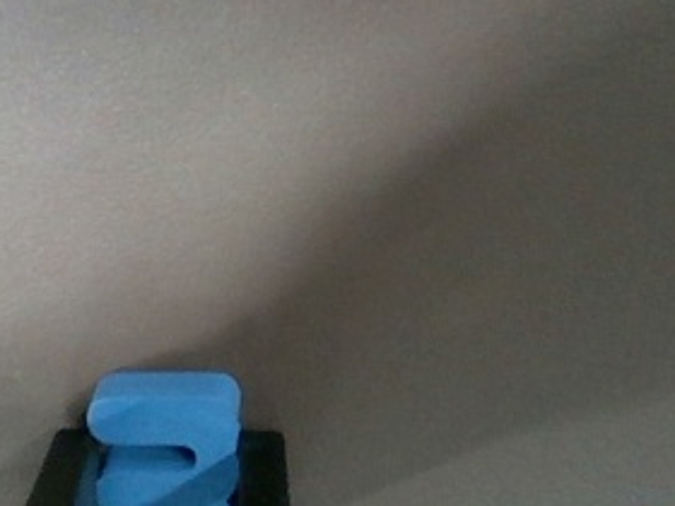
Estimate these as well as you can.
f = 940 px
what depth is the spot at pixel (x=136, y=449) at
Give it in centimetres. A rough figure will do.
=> 16 centimetres
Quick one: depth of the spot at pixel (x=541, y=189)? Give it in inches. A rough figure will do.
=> 6 inches
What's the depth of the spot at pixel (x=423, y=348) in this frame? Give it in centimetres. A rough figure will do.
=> 16 centimetres
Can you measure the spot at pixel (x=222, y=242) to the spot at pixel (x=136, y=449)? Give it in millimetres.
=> 40 millimetres
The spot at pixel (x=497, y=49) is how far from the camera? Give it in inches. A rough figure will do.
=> 5 inches
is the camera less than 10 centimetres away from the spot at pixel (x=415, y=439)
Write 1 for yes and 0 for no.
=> 0
